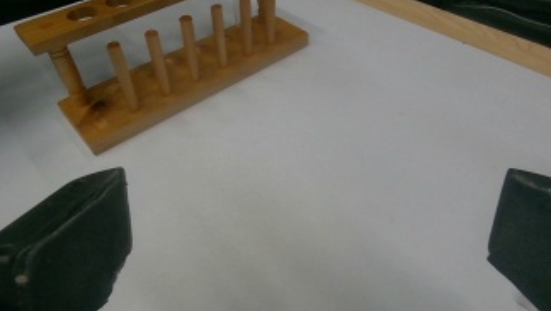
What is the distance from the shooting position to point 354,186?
26.8 centimetres

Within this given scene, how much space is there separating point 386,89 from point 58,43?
270mm

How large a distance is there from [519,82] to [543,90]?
0.021 m

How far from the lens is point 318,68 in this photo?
37.0cm

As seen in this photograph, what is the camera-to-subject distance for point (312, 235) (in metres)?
0.240

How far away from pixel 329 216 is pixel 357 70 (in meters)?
0.176

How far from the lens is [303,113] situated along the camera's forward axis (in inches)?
12.72

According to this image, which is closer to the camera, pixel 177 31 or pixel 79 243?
pixel 79 243

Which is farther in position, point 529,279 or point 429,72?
point 429,72

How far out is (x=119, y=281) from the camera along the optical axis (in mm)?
218

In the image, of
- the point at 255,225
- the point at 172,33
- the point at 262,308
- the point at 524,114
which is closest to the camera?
the point at 262,308

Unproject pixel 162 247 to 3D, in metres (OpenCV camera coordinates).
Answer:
(-0.072, 0.059, 0.234)

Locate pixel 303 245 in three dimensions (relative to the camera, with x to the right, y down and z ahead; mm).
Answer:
(18, 57, 235)

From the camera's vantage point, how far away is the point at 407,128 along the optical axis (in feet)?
1.015

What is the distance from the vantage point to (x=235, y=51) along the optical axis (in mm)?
361

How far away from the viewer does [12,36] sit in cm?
41.9

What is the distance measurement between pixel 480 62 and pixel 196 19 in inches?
12.44

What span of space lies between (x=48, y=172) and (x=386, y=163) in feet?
0.844

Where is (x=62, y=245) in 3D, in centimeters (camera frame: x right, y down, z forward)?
(-3.6, 1.5, 6.2)

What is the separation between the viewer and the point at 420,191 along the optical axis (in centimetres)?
26.4

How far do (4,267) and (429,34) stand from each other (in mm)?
441

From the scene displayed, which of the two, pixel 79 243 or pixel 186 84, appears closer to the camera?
pixel 79 243

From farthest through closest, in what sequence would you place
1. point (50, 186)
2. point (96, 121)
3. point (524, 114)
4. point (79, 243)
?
point (524, 114)
point (96, 121)
point (50, 186)
point (79, 243)
